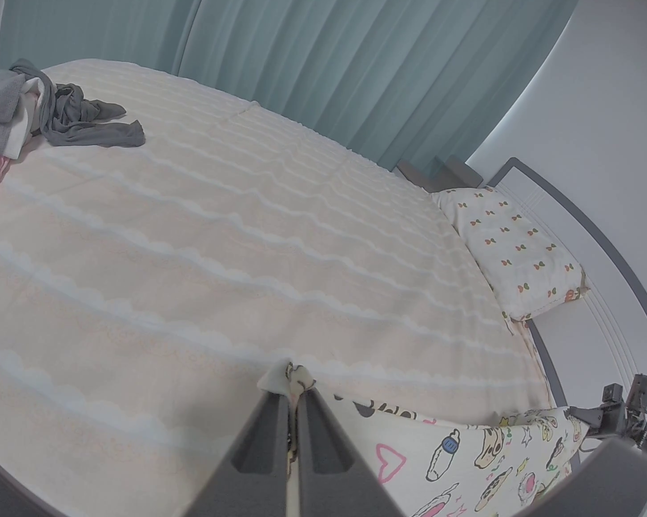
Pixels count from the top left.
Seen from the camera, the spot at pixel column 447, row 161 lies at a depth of 52.6 inches.
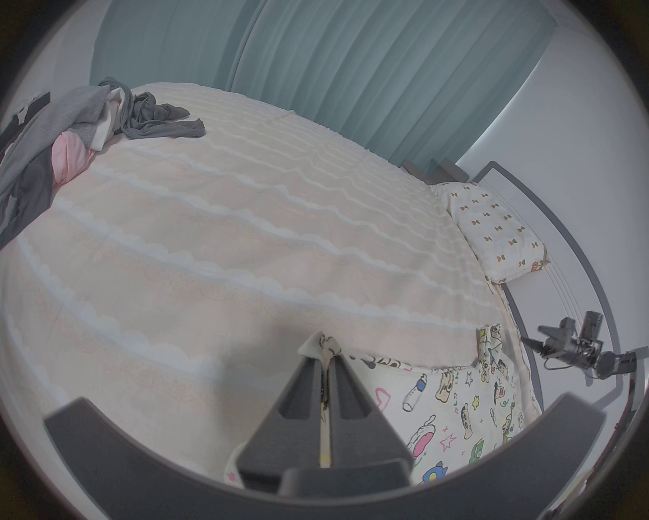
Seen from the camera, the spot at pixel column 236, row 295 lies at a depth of 5.3 inches.
